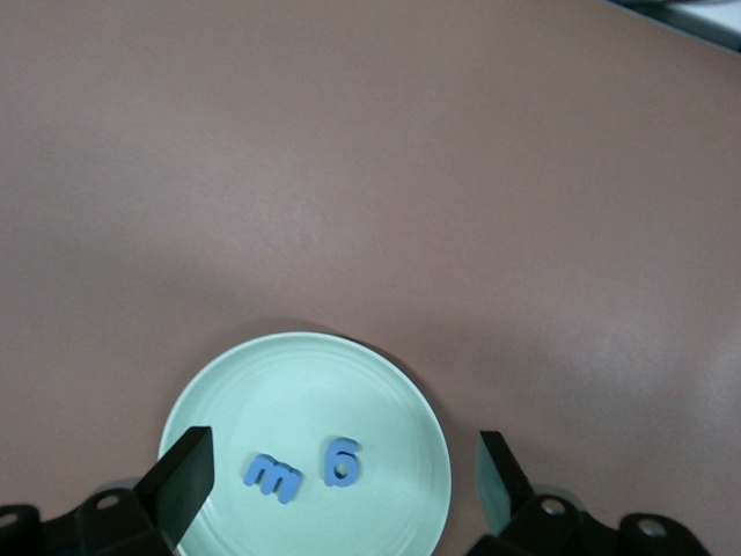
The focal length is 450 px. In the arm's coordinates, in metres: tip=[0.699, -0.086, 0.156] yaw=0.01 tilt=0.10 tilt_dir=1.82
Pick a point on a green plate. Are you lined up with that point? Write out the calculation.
Green plate: at (347, 360)
Going straight down, the gripper lands at: (365, 374)
Error right in the image ≈ -0.012 m
Error up in the image ≈ 0.009 m
Image right, in the arm's axes = (cos(yaw), sin(yaw)) = (cos(0.01), sin(0.01)) = (1.000, 0.010)
Image up, in the arm's axes = (-sin(yaw), cos(yaw)) = (-0.010, 1.000)
Move = error right · image right + error up · image up = -0.012 · (1.000, 0.010) + 0.009 · (-0.010, 1.000) = (-0.012, 0.009) m
Goal = tip + move = (0.699, -0.086) + (-0.012, 0.009) = (0.687, -0.077) m
Distance to move = √((-0.012)² + 0.009²) = 0.015 m
Lined up (within 0.02 m)? 0.015 < 0.02, so yes
